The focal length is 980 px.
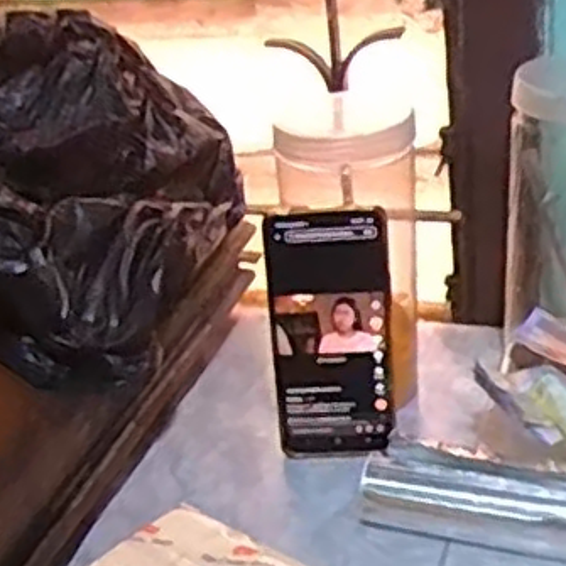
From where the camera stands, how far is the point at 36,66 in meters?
0.69

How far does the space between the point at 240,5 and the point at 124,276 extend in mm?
319

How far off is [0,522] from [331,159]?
0.30m

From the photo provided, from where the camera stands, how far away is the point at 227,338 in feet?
2.63

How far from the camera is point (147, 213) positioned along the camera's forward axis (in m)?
0.65

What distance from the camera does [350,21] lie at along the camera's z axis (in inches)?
30.63

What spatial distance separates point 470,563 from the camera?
550mm

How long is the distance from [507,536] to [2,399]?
32.5 cm

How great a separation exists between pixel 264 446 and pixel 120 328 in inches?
5.27

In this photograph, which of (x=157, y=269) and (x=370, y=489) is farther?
(x=157, y=269)

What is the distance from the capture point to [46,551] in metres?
0.55

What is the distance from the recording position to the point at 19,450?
568 millimetres

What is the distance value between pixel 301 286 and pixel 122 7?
1.188ft

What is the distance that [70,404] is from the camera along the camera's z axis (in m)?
0.59

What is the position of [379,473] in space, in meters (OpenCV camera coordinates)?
(0.058, 0.114, 0.578)

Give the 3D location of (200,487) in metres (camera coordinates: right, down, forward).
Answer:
(-0.055, 0.136, 0.643)

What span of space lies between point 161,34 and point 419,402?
39.6cm

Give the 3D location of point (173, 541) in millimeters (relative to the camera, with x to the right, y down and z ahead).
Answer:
(-55, 129, 480)

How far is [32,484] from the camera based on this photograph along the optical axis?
0.55 m
